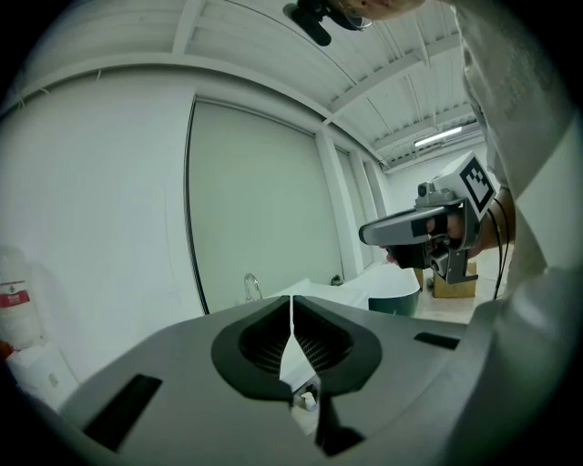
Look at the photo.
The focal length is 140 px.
<question>Compare the depth of the surface at (x=318, y=287) and the surface at (x=263, y=117). Which is farther?</question>
<answer>surface at (x=263, y=117)</answer>
<question>Compare the depth of the surface at (x=409, y=194) and the surface at (x=370, y=277). Which is farther?</question>
<answer>surface at (x=409, y=194)</answer>
<question>Compare the depth of the surface at (x=366, y=168) and the surface at (x=304, y=134). Which is farther?</question>
<answer>surface at (x=366, y=168)</answer>
<question>Estimate the distance from the camera to the surface at (x=360, y=282). In feet, please.</question>
<answer>4.2</answer>
<question>dist the surface at (x=263, y=117) to the surface at (x=360, y=282), in feet?</question>
<answer>6.6</answer>
